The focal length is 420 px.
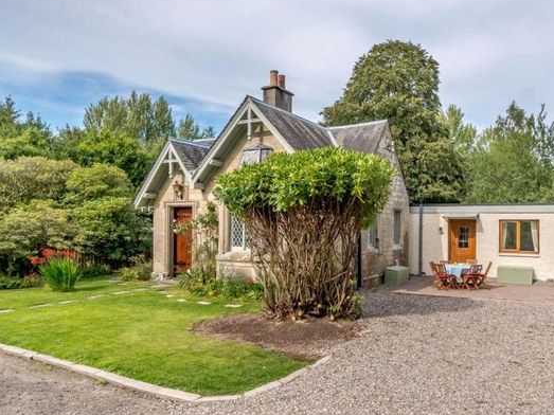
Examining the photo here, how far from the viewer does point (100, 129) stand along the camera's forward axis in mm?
44393

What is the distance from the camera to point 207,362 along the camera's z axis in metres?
6.58

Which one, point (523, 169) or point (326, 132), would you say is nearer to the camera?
point (326, 132)

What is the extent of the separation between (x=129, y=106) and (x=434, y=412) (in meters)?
45.9

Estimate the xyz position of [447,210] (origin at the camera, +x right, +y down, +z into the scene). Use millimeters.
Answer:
(7111, 102, 16751)

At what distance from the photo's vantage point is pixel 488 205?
15807mm

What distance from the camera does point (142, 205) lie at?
1710 centimetres

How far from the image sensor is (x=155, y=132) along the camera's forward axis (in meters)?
47.6

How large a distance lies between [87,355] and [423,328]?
5.95 metres

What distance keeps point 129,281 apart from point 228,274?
475cm

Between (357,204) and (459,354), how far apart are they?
340 centimetres

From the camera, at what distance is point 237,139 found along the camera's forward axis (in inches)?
575

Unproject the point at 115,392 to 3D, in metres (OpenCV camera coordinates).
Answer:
(-2.01, 2.36, 5.74)

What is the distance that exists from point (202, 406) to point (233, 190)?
14.9 feet

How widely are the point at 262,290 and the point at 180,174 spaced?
6137 mm

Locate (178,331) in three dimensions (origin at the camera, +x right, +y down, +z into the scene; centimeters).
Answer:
(-186, 241, 855)

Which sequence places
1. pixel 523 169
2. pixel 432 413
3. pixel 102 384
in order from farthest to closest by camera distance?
pixel 523 169 → pixel 102 384 → pixel 432 413

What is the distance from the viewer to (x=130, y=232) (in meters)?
19.3

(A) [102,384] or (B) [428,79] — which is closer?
(A) [102,384]

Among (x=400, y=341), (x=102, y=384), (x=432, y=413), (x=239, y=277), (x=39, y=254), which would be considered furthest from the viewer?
(x=39, y=254)

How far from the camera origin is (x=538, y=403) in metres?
4.50

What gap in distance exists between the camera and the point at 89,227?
59.3 ft

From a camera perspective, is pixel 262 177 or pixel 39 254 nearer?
pixel 262 177
